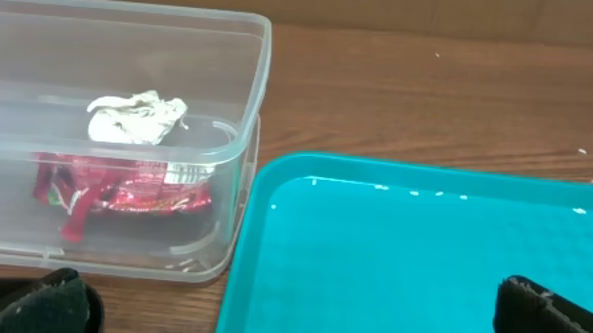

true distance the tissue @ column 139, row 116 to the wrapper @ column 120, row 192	10.4cm
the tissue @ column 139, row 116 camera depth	32.6cm
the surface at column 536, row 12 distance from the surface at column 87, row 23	56.8cm
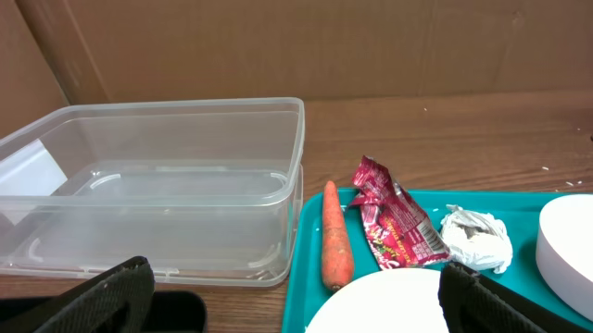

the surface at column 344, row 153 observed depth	44.7cm
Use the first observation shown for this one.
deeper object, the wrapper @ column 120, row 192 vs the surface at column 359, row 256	the surface at column 359, row 256
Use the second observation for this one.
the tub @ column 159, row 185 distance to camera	40.6cm
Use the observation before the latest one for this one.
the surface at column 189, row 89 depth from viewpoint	38.6cm
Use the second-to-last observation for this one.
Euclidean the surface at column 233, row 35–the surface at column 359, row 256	19.7cm
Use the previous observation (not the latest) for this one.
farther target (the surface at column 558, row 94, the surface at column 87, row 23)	the surface at column 558, row 94
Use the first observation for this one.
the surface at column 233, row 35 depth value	34.4cm
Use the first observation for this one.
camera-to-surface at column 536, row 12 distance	58.4cm
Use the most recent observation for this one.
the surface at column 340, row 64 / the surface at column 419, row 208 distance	38.1cm
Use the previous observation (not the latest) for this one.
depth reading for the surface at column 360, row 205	33.3cm
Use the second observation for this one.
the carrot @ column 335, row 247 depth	26.5cm
